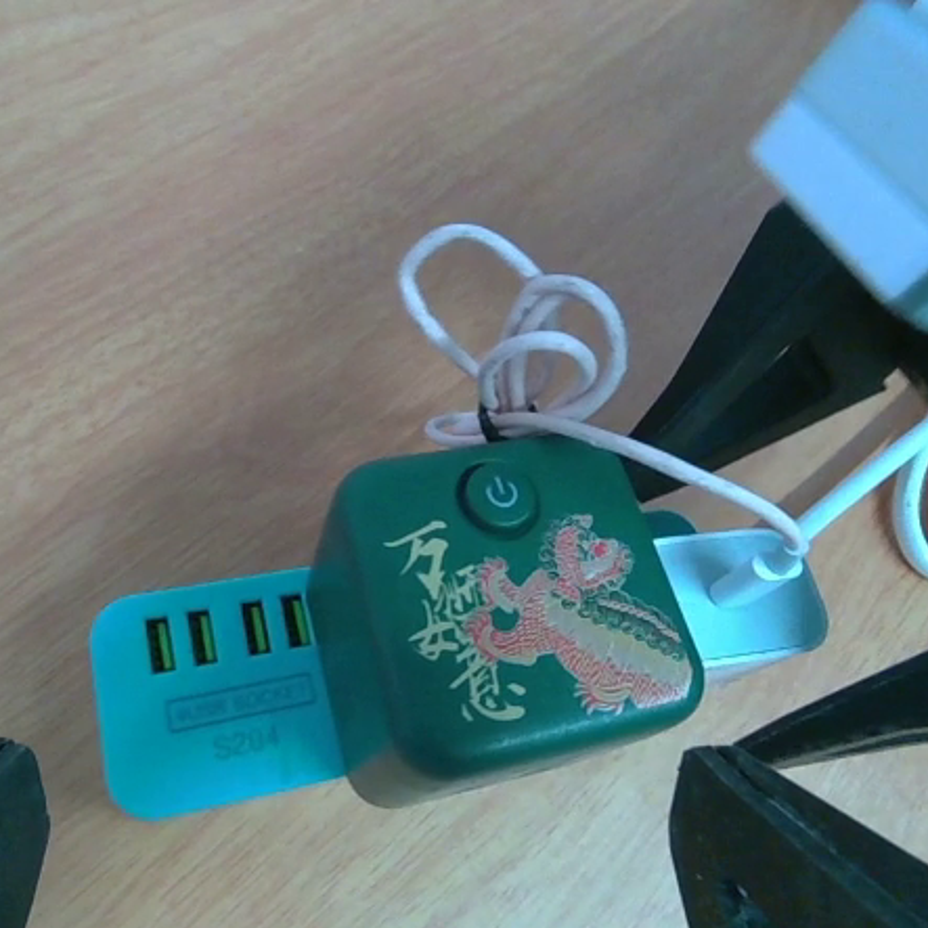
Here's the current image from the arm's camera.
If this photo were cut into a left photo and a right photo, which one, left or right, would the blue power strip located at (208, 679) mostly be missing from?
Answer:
Right.
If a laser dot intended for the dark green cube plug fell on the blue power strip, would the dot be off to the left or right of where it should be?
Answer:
Left.
